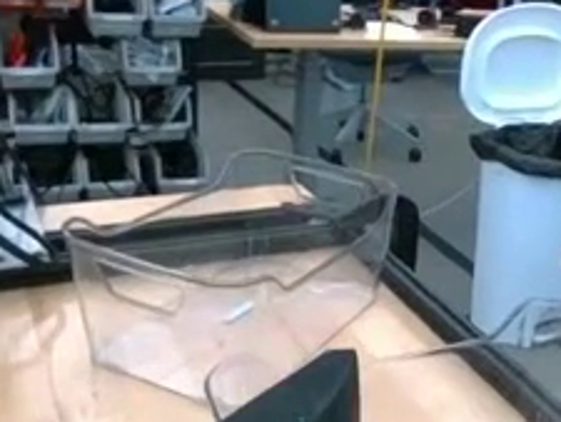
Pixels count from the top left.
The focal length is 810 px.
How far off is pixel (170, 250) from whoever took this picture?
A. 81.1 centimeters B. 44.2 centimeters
A
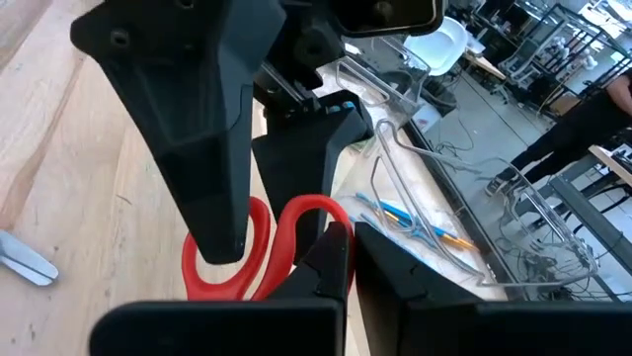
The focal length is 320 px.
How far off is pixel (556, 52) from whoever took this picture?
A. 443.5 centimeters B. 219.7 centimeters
A
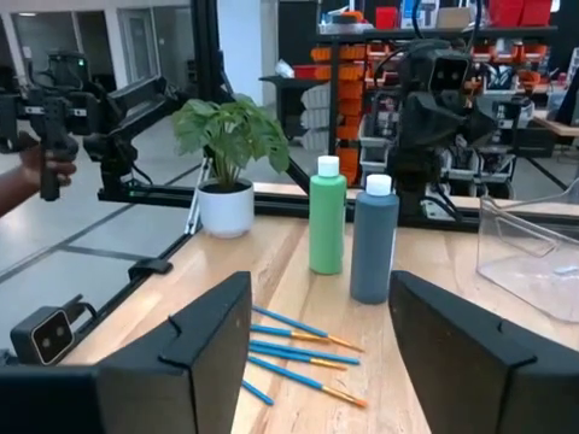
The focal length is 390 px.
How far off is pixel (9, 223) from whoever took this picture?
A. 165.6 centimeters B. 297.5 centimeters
B
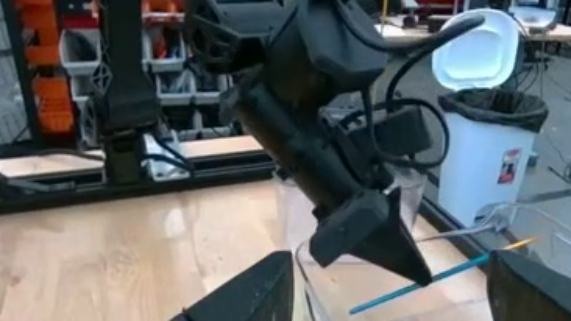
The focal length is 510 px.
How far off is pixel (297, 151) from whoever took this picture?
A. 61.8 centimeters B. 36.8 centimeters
B
